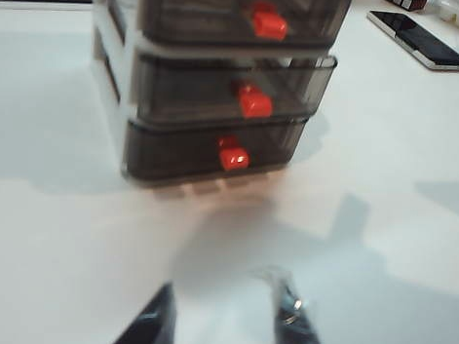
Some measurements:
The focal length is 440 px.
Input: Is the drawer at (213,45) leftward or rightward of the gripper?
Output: left
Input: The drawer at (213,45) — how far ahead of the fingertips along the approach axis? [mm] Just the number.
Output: 178
